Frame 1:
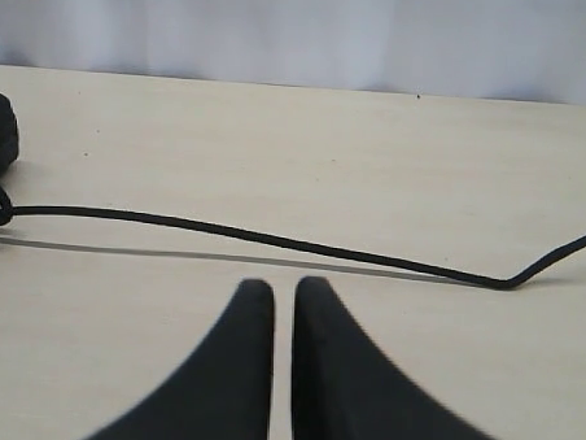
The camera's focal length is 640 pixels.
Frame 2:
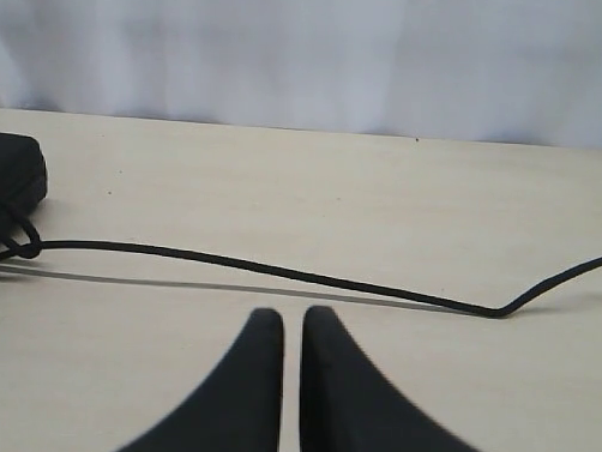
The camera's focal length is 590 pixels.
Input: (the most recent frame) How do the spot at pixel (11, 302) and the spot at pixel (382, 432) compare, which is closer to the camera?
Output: spot at pixel (382, 432)
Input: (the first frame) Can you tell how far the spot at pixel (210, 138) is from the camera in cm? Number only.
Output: 59.6
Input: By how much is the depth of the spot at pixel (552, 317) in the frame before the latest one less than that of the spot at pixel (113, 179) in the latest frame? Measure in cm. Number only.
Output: 15.2
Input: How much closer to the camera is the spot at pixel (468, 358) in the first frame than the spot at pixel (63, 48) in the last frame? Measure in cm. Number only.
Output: 28.4
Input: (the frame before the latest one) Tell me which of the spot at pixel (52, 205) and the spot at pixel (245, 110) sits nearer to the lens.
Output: spot at pixel (52, 205)
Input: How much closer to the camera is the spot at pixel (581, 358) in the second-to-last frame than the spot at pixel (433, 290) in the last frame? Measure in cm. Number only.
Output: 6.7
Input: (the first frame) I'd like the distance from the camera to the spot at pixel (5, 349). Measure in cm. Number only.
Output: 36.6
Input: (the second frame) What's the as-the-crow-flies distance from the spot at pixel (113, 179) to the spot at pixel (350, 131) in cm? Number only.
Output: 29.0
